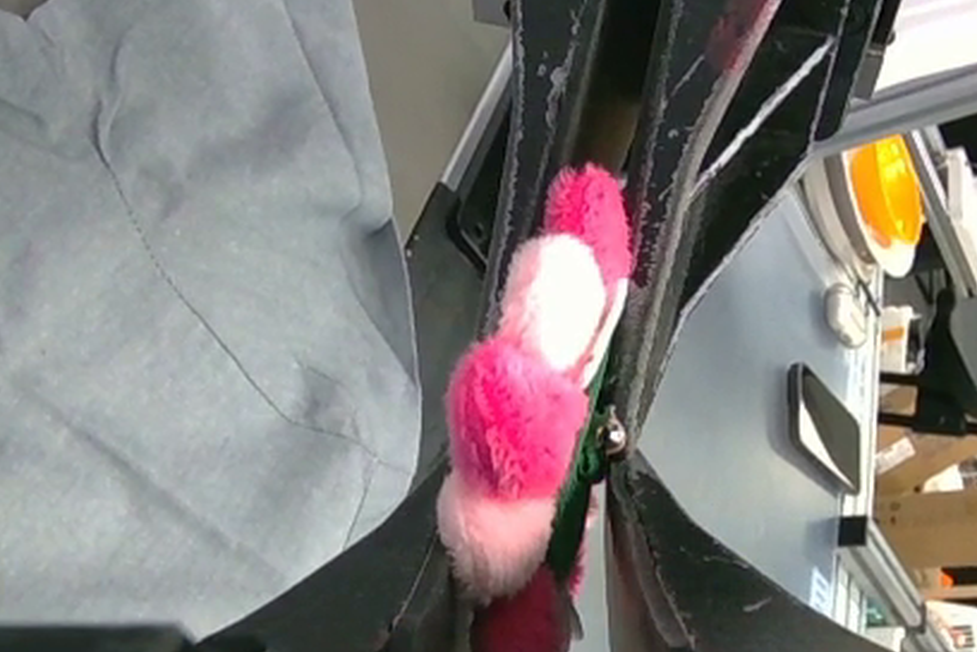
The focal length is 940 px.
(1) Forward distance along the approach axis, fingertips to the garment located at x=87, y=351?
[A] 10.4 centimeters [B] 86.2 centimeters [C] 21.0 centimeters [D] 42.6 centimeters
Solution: [A] 10.4 centimeters
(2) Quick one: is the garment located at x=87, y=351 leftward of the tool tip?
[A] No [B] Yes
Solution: [B] Yes
